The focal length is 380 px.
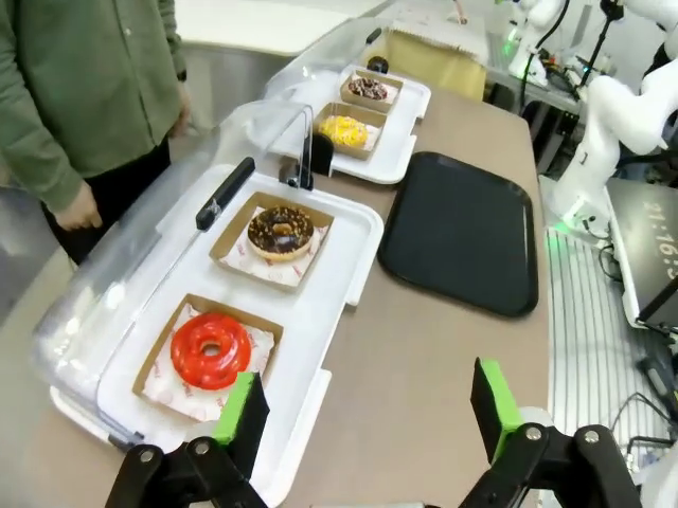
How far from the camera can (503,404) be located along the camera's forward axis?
0.344ft

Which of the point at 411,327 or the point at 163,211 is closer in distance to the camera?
the point at 163,211

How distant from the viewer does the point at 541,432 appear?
0.288 ft

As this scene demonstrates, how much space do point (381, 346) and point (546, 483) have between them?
39.4cm

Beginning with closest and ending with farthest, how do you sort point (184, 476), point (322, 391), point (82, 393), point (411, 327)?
point (184, 476) < point (82, 393) < point (322, 391) < point (411, 327)

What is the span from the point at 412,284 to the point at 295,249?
0.576ft

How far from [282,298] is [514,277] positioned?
374 millimetres

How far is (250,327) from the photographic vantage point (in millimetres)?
447

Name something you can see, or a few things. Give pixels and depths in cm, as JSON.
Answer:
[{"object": "chocolate donut", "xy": [281, 232], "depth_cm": 53.6}, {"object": "black tray", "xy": [461, 232], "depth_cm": 63.3}]

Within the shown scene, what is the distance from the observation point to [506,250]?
0.624 meters

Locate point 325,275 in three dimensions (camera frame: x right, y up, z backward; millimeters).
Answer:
(-18, -22, -533)

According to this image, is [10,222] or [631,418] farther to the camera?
[10,222]

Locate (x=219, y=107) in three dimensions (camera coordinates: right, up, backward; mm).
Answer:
(-441, 565, -1302)

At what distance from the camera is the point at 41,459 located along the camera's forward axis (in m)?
0.311

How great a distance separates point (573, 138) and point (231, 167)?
1699mm

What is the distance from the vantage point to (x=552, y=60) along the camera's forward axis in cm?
139.3

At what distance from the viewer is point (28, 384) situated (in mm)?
1012

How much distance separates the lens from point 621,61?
1687 millimetres
